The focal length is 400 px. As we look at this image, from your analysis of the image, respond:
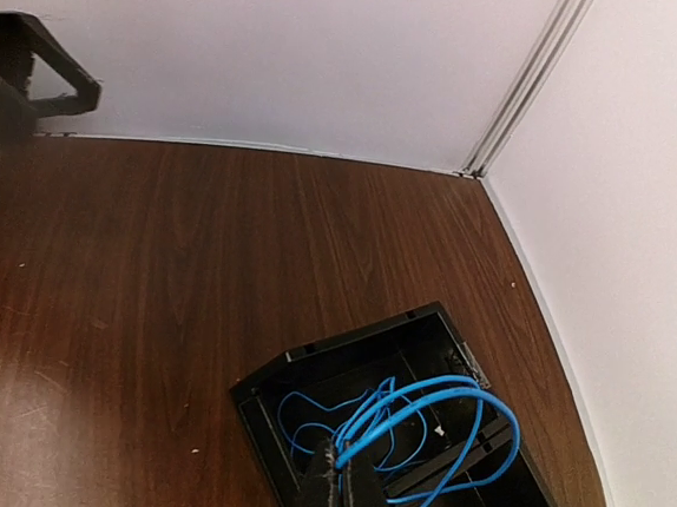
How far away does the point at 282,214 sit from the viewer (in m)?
0.447

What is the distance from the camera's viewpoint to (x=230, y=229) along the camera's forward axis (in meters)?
0.412

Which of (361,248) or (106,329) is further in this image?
(361,248)

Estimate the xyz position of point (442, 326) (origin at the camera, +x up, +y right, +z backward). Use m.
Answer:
(-0.060, 0.086, -0.318)

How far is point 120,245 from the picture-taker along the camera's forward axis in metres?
0.359

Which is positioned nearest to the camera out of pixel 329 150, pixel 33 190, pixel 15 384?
pixel 15 384

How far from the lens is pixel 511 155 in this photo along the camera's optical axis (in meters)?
0.591

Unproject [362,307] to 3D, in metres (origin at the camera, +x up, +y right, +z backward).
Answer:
(-0.054, 0.024, -0.402)

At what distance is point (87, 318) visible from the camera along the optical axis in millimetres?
304

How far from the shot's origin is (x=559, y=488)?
0.324 metres

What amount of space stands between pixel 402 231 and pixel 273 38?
0.949 feet

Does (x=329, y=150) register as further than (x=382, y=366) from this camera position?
Yes

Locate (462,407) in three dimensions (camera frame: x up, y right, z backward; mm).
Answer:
(-129, 104, -309)

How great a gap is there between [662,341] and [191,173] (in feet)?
1.861

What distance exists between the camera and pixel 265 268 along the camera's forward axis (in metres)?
0.396

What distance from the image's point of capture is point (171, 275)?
35.9cm

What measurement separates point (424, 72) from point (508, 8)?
155 mm

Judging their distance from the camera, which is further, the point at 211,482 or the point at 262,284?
the point at 262,284

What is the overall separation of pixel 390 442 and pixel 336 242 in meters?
0.222

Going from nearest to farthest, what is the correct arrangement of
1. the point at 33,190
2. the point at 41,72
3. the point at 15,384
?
the point at 15,384
the point at 33,190
the point at 41,72

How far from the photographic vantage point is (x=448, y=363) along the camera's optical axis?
1.045 ft

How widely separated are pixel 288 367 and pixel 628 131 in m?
0.456

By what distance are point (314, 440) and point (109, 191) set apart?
0.336m
